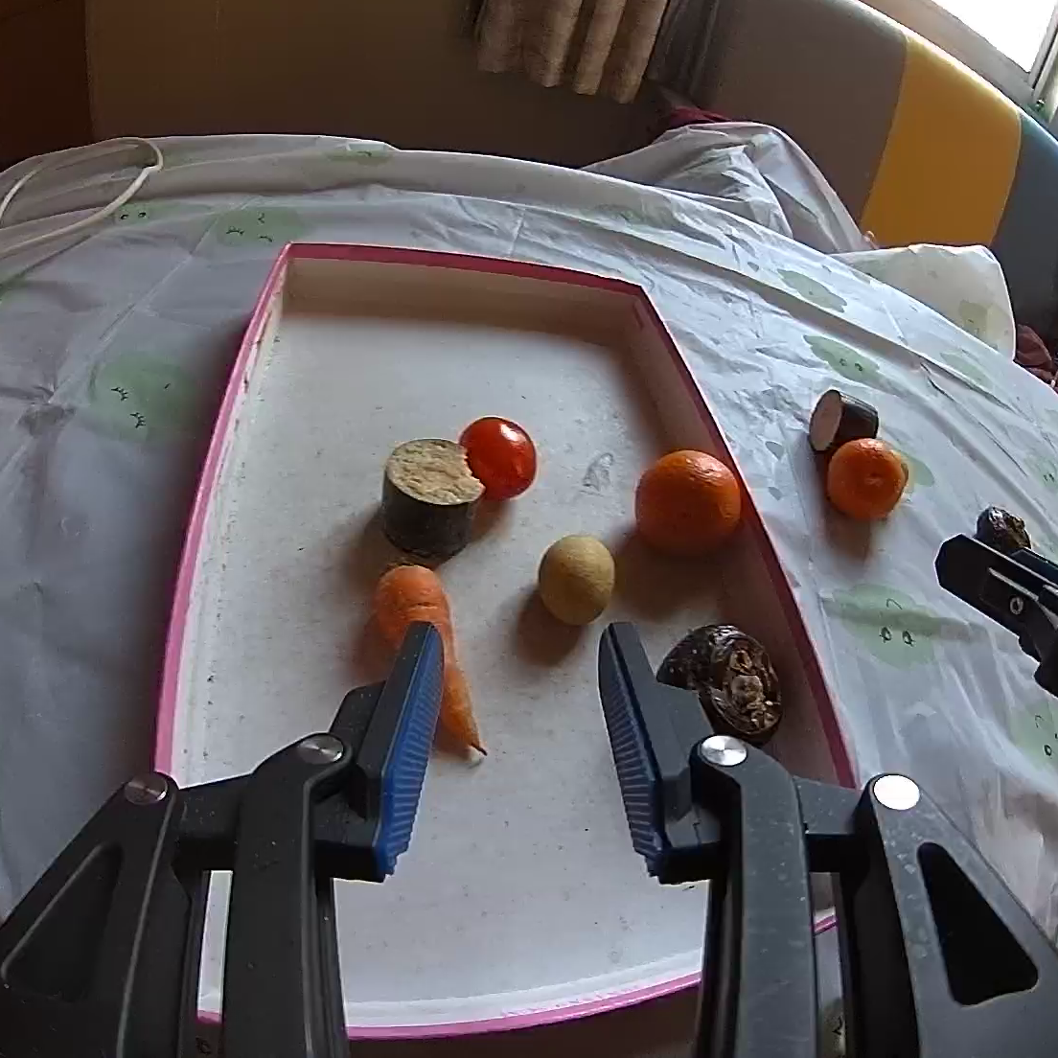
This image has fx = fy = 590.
Tracing a straight line with your finger from the small tan fruit located at <578, 575> toward the carrot, do you move right or left? left
In pixel coordinates, is x of the small tan fruit located at <578, 575> minus x of the carrot positive or negative? positive
